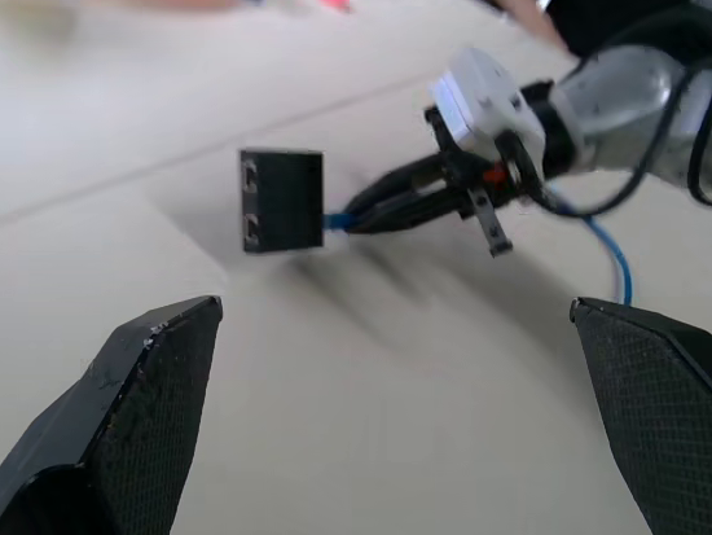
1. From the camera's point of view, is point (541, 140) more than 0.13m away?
Yes.
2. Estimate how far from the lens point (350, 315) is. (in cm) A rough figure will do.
27cm.
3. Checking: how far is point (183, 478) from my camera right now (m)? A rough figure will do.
0.08m.
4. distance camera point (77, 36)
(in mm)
371mm.
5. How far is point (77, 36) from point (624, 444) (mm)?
428mm.
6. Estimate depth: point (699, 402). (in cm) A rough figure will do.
7cm.
